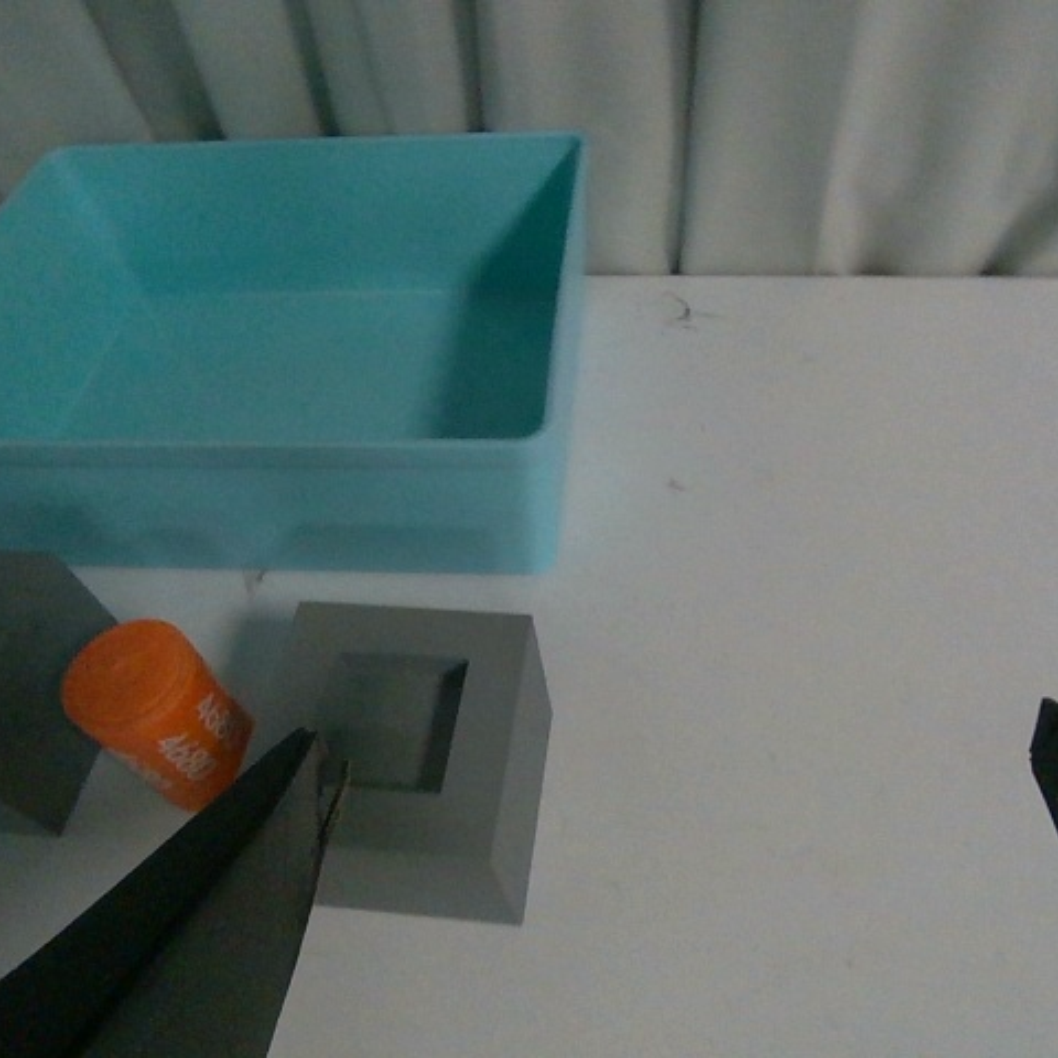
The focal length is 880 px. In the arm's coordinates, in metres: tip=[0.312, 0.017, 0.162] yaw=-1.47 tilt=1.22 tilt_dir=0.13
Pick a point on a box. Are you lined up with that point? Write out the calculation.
Box: pixel (360, 413)
Going straight down, the gripper lands: below the image
Gap right in the image ≈ -0.143 m
Gap up in the image ≈ 0.314 m
Image right, in the arm's axes = (cos(yaw), sin(yaw)) = (cos(-1.47), sin(-1.47)) = (0.101, -0.995)
Image up, in the arm's axes = (-sin(yaw), cos(yaw)) = (0.995, 0.101)
Move = gap right × image right + gap up × image up = -0.143 × (0.101, -0.995) + 0.314 × (0.995, 0.101) = (0.298, 0.174) m
Target = tip + move = (0.312, 0.017) + (0.298, 0.174) = (0.610, 0.191) m
Distance to move = √(0.298² + 0.174²) = 0.345 m
Lined up (within 0.02 m)? 0.345 ≥ 0.02, so no
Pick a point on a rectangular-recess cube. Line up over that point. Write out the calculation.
Rectangular-recess cube: pixel (428, 699)
Going straight down, the gripper lands: below the image
Gap right in the image ≈ -0.068 m
Gap up in the image ≈ 0.099 m
Image right, in the arm's axes = (cos(yaw), sin(yaw)) = (cos(-1.47), sin(-1.47)) = (0.101, -0.995)
Image up, in the arm's axes = (-sin(yaw), cos(yaw)) = (0.995, 0.101)
Move = gap right × image right + gap up × image up = -0.068 × (0.101, -0.995) + 0.099 × (0.995, 0.101) = (0.092, 0.078) m
Target = tip + move = (0.312, 0.017) + (0.092, 0.078) = (0.404, 0.095) m
Distance to move = √(0.092² + 0.078²) = 0.121 m
Lined up already (within 0.02 m)? 0.121 ≥ 0.02, so no
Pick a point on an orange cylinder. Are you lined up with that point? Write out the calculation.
Orange cylinder: pixel (139, 688)
Going straight down, the gripper lands: below the image
Gap right in the image ≈ -0.167 m
Gap up in the image ≈ 0.103 m
Image right, in the arm's axes = (cos(yaw), sin(yaw)) = (cos(-1.47), sin(-1.47)) = (0.101, -0.995)
Image up, in the arm's axes = (-sin(yaw), cos(yaw)) = (0.995, 0.101)
Move = gap right × image right + gap up × image up = -0.167 × (0.101, -0.995) + 0.103 × (0.995, 0.101) = (0.086, 0.177) m
Target = tip + move = (0.312, 0.017) + (0.086, 0.177) = (0.398, 0.194) m
Distance to move = √(0.086² + 0.177²) = 0.197 m
Lined up (within 0.02 m)? 0.197 ≥ 0.02, so no
